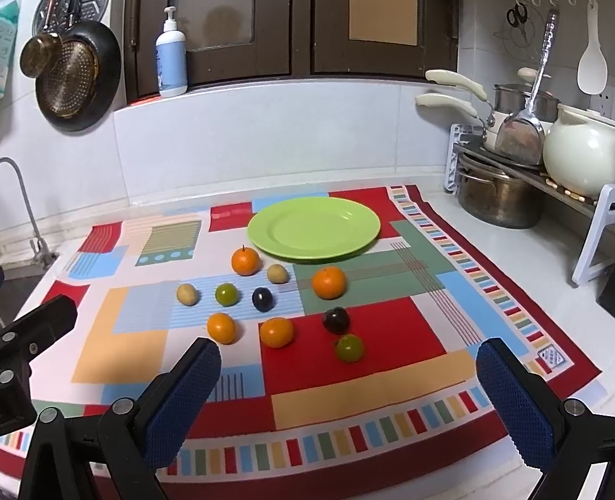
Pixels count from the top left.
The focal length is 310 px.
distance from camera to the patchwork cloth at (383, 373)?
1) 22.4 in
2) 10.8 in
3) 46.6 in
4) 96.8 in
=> 2
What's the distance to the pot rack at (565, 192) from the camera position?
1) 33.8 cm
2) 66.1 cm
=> 1
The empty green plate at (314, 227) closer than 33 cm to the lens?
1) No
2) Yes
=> 1
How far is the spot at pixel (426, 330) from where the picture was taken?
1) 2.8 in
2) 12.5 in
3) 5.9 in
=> 2
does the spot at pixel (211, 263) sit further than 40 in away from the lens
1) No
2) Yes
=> 1
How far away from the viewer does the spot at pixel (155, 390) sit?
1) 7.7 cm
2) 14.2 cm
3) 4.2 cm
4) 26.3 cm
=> 1
